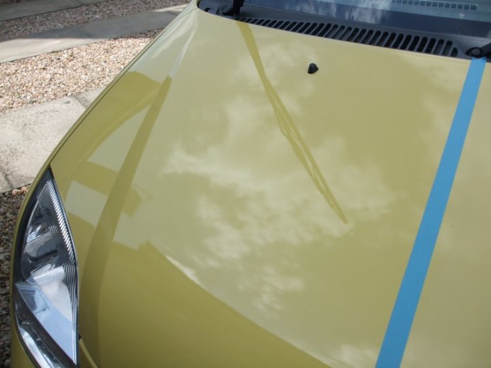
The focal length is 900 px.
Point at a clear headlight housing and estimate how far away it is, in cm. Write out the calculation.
Location: (46, 279)
Edge pixels: (44, 174), (50, 365)
Apparent size = sqrt((50 - 44)**2 + (365 - 174)**2) = 191 px
Actual size ~ 45.0 cm
Depth = focal length * actual size / apparent size = 900 * 45.0 / 191 = 212.0 cm
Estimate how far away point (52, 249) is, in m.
2.162
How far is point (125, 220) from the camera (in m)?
2.026
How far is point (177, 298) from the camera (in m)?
1.856
